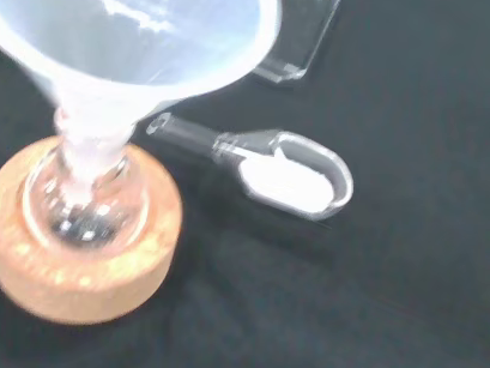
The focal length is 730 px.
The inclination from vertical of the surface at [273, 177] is 55°.
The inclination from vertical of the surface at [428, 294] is 90°.
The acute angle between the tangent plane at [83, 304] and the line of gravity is 2°.
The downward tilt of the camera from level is 50°.
